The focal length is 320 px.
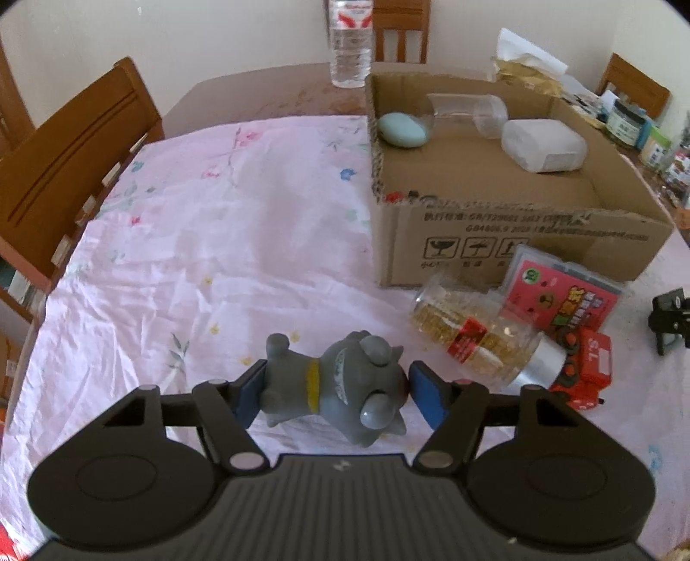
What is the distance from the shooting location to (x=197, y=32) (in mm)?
850

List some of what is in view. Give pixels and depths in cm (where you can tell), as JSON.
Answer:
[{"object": "cardboard box", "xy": [509, 241], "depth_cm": 17.4}, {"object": "glass jar", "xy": [474, 340]}, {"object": "red toy truck", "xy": [591, 367], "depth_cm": 14.9}, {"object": "gray cat toy", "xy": [334, 380], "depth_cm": 13.0}, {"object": "water bottle", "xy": [350, 43]}]

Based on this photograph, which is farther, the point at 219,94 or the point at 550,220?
the point at 219,94

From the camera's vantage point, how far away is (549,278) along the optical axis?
0.17 metres

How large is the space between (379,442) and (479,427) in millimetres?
102

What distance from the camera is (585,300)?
0.543ft

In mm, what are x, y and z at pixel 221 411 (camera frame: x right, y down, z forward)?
(-33, 33, 79)

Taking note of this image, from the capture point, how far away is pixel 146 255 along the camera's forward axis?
0.24 metres

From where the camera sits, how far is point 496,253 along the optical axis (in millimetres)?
184

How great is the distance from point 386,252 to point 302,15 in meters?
1.20

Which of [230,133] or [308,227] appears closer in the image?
[308,227]

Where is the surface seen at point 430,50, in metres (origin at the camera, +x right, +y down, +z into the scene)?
(0.349, -0.945, 0.969)

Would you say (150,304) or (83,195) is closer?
(150,304)

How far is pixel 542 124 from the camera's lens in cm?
26.1

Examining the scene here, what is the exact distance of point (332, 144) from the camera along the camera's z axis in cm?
32.6

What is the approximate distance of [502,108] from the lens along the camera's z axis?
0.28m

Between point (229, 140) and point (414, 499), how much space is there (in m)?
0.40

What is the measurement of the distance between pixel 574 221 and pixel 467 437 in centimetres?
16.3
